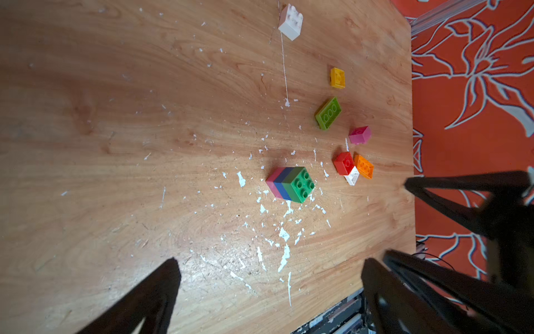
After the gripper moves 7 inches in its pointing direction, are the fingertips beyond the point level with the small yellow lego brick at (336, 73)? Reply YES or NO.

NO

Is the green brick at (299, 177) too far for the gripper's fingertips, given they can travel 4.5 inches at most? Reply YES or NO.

YES

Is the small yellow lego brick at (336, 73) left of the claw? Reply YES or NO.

NO

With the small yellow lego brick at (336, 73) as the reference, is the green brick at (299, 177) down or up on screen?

Down

